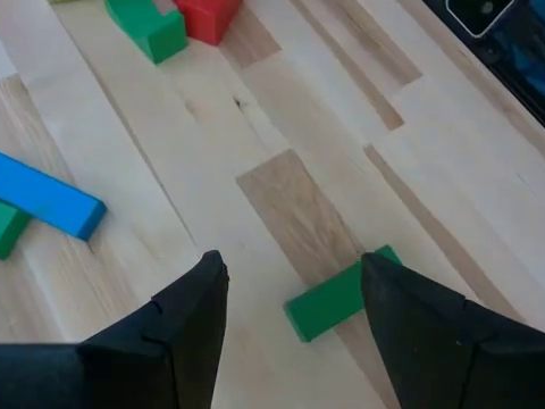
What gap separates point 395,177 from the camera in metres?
0.26

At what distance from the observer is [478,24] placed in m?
0.29

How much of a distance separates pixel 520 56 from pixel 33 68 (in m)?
0.37

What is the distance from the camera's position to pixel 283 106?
0.878 ft

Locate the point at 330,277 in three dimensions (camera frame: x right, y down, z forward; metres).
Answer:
(0.036, 0.045, 0.228)

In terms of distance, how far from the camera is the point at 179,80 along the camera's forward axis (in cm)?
26.4

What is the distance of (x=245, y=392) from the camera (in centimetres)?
19.9

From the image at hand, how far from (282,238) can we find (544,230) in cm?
18.5

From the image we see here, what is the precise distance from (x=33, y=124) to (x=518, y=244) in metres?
0.34

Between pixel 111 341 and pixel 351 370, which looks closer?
pixel 111 341

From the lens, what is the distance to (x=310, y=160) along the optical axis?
0.26 meters

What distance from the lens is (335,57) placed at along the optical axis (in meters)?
0.29

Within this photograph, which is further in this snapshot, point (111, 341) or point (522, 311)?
point (522, 311)

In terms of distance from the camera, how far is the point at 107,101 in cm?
25.0

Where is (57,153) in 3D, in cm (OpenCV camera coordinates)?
(-13.9, -3.3, 23.2)

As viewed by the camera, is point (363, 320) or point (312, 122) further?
point (312, 122)

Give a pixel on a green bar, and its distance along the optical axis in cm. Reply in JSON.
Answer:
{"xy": [343, 298], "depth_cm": 21.1}

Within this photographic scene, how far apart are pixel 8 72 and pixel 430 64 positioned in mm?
316
